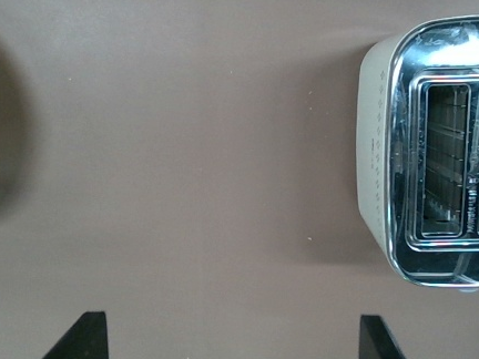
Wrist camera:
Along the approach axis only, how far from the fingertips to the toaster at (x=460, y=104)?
Estimated 23.4 centimeters.
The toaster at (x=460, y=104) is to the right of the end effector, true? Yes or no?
Yes.
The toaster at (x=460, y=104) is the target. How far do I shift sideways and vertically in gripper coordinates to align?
It's 19.0 centimeters to the right and 9.1 centimeters up in the gripper's frame.
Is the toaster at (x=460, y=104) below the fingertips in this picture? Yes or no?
No.
